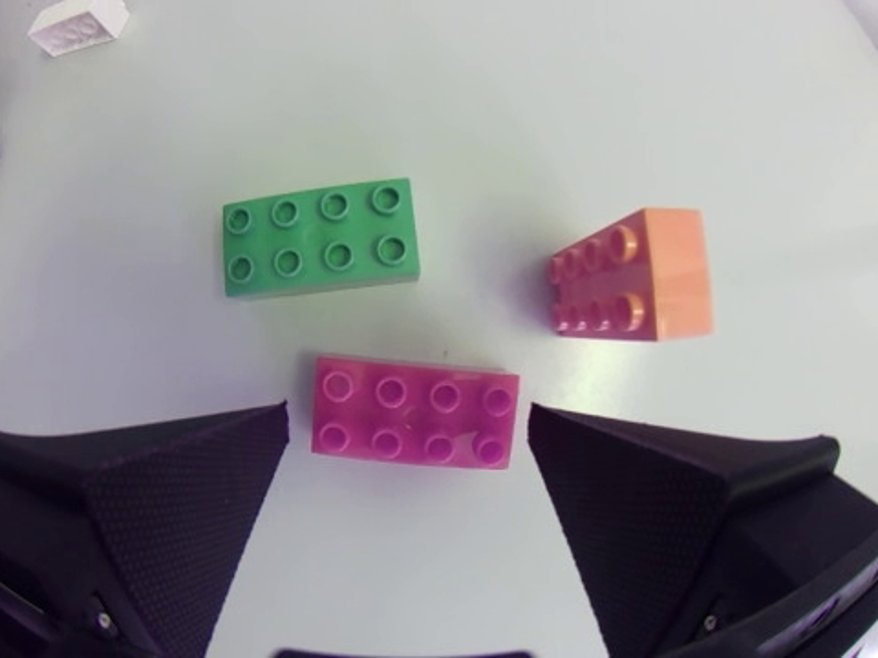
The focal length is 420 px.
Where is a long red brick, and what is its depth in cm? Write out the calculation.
Position in the image: (414, 412)
Opposite edges: (311, 405), (512, 422)
Size in pixels = √((512 - 311)² + (422 - 405)²) = 202 px
Physical size ≈ 6.2 cm
Distance = focal length × physical size / size in pixels = 420 × 6.2 / 202 = 12.9 cm
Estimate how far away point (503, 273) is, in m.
0.146
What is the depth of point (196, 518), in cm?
6.5
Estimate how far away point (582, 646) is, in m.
0.138
